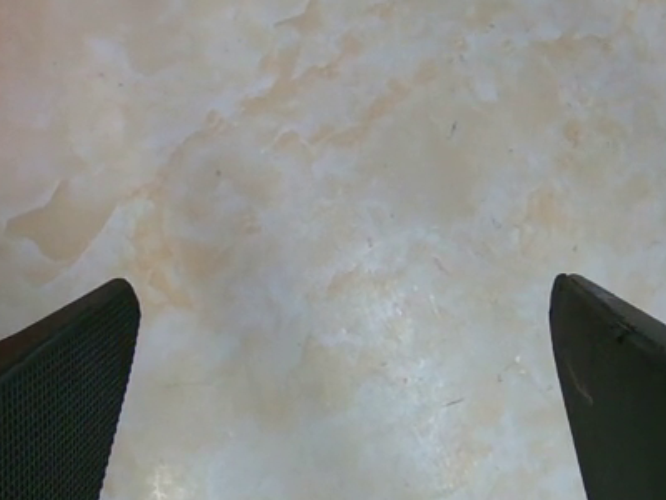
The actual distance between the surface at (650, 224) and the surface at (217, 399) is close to 9.8 in.
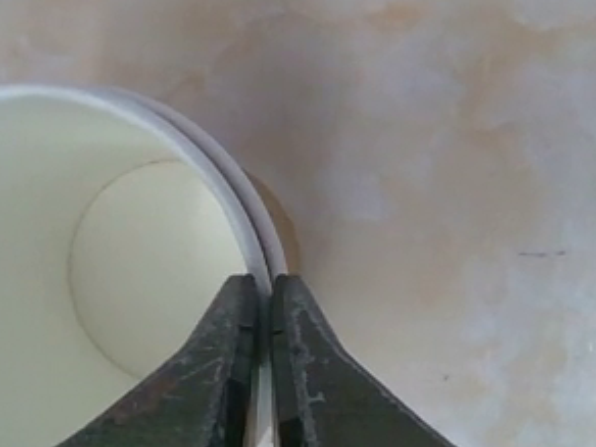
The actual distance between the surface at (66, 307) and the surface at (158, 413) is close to 5.8 in.
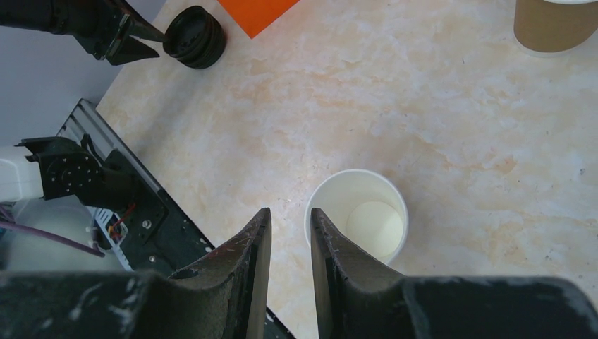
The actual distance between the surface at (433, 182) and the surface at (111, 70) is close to 27.8 in.
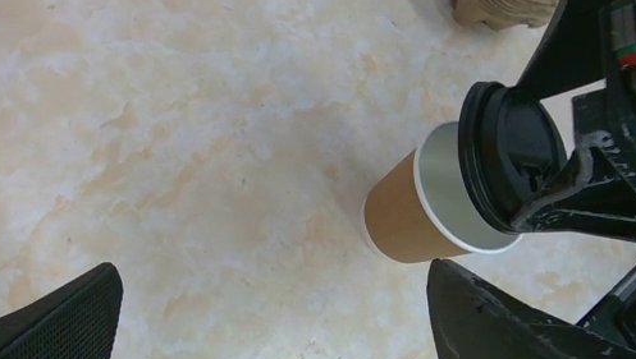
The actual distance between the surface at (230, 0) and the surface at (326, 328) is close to 10.3 in.
